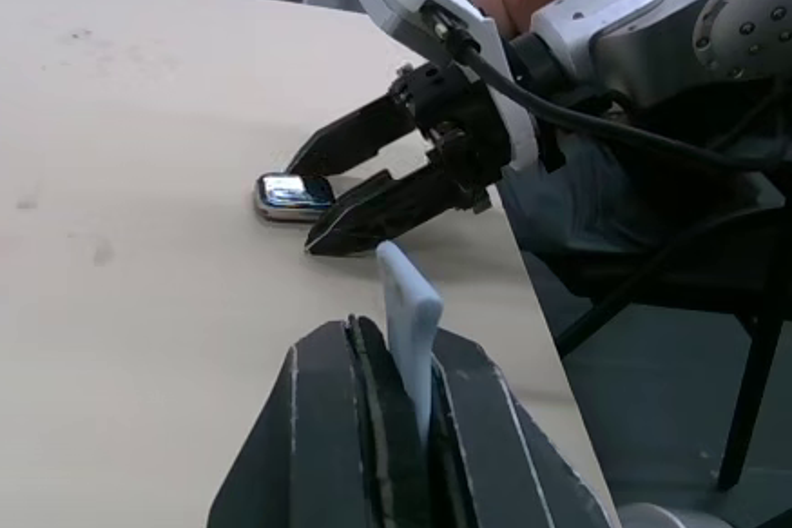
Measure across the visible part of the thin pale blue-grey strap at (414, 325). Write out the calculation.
True size: about 1.8 cm
Edges: (406, 257), (428, 428)
Apparent size = sqrt((428 - 406)^2 + (428 - 257)^2) = 172 px
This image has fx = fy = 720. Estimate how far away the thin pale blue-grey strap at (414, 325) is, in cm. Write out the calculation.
Distance from the camera = focal length * true size / apparent size = 720 * 1.8 / 172 = 7.5 cm
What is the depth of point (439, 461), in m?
0.067
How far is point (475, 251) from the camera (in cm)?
35.4
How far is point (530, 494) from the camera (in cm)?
6.3
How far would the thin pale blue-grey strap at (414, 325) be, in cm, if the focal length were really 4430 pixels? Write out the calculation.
Distance from the camera = focal length * true size / apparent size = 4430 * 1.8 / 172 = 46.4 cm
